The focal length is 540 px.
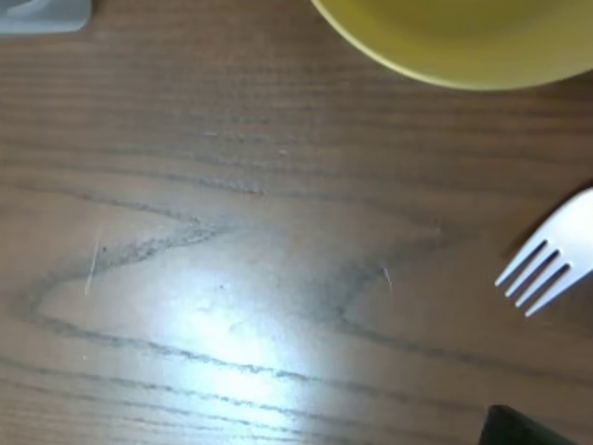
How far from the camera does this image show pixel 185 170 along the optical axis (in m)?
0.214

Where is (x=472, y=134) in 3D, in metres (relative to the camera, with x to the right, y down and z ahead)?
(0.061, -0.031, 0.204)

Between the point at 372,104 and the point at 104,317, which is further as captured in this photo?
the point at 104,317

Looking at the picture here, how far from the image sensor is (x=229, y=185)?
0.214 m

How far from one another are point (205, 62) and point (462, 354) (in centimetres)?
15.3

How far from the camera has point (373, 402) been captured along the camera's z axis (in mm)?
235

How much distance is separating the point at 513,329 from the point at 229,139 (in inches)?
5.22

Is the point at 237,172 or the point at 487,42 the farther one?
the point at 237,172

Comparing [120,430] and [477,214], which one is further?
[120,430]

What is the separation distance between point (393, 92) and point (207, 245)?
9.2cm

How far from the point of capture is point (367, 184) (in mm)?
211

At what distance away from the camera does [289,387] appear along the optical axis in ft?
0.776

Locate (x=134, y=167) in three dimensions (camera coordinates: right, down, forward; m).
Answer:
(-0.066, -0.023, 0.215)

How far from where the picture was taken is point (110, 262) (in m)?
0.226

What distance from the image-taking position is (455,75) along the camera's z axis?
16.0 cm

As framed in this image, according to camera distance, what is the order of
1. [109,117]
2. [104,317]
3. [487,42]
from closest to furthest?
[487,42] → [109,117] → [104,317]

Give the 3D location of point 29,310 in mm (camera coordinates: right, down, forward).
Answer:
(-125, 41, 236)

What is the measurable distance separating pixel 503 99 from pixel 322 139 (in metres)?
0.063

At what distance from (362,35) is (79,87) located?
4.49 inches

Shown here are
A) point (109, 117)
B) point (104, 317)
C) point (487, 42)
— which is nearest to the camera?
point (487, 42)

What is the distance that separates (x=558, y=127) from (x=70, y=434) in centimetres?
24.9

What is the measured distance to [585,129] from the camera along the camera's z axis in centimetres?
20.2

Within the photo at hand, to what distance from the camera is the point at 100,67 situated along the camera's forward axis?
0.205 m
